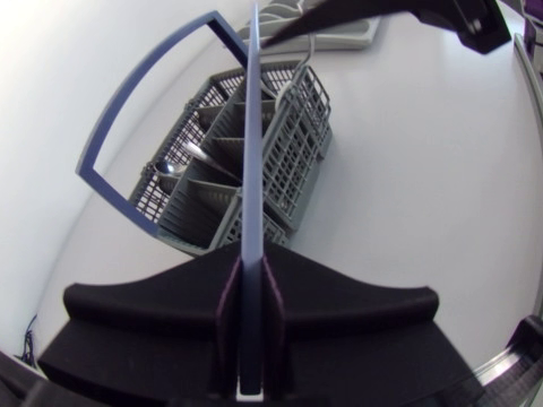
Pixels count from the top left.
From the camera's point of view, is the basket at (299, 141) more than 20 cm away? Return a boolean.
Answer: True
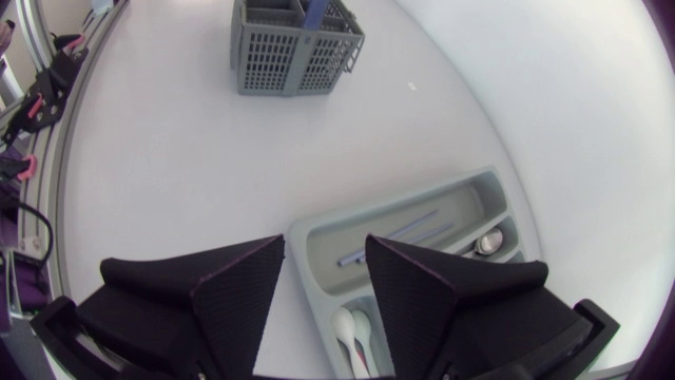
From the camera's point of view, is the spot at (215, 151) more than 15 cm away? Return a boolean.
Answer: True
